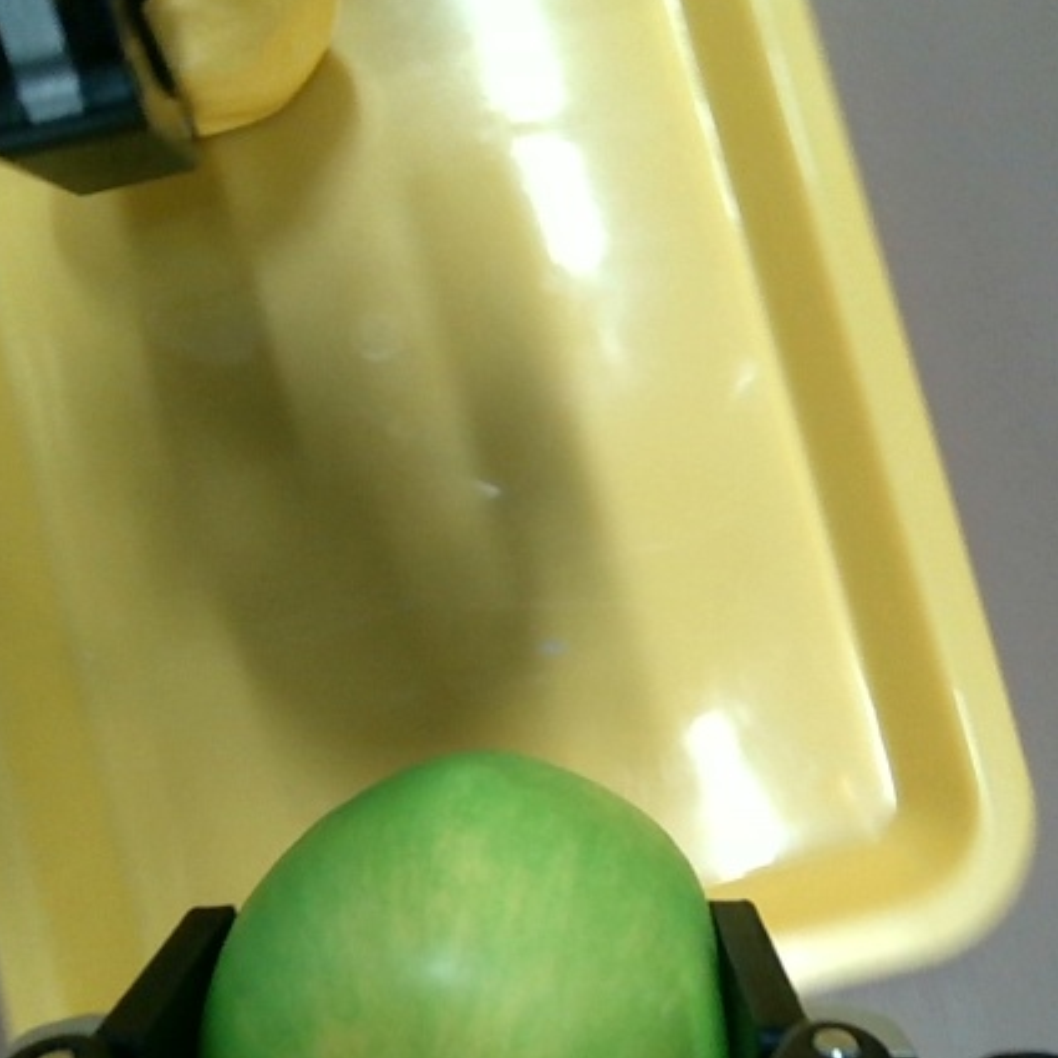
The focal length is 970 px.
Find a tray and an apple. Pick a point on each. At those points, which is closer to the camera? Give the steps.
Tray: pixel (484, 411), depth ≈ 27.1 cm
Apple: pixel (466, 984), depth ≈ 11.3 cm
Comparison: 11.3 < 27.1
Answer: apple
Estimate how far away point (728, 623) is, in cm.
26.5
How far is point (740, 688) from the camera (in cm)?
26.4
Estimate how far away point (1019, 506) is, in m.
0.27
